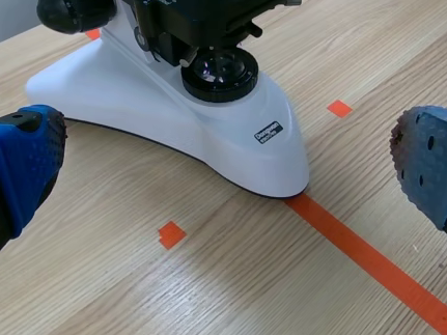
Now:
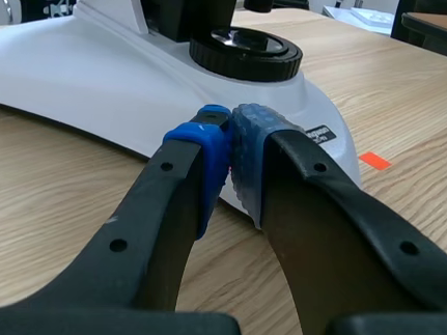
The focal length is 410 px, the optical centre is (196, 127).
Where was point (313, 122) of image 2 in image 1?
[268, 121]
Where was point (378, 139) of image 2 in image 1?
[348, 84]
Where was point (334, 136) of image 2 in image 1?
[281, 128]
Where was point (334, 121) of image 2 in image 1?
[284, 115]
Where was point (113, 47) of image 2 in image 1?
[133, 75]
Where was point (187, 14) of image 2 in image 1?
[176, 50]
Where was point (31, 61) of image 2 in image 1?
[83, 93]
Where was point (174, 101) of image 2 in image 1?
[178, 118]
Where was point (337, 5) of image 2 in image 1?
out of view
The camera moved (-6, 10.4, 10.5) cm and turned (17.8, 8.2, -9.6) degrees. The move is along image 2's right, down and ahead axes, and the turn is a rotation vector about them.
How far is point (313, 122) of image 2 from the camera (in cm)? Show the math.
Same point in image 1: (268, 121)
Lens distortion: small
With the camera's turn undone = (268, 121) rotated by (-17.8, -8.2, 9.6) degrees = (199, 259)
Disparity in y = 259 − 122 = 137 px
Pixels from centre = 259 − 127 = 132 px
Depth = (focal length × move down − pixels from centre × move ahead) / disparity = (410 × 10.4 − 132 × 10.5) / 137 = (4264 − 1386) / 137 = 2878 / 137 = 21.0 cm
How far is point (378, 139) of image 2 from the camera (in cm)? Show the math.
Same point in image 1: (348, 84)
Lens distortion: small
With the camera's turn undone = (348, 84) rotated by (-17.8, -8.2, 9.6) degrees = (281, 232)
Disparity in x = 281 − 378 = -97 px
Pixels from centre = 281 − 196 = 85 px
Depth = (focal length × move right − pixels from centre × move ahead) / disparity = (410 × (-6) − 85 × 10.5) / (-97) = (-2460 − 892.5) / (-97) = -3352.5 / (-97) = 34.6 cm
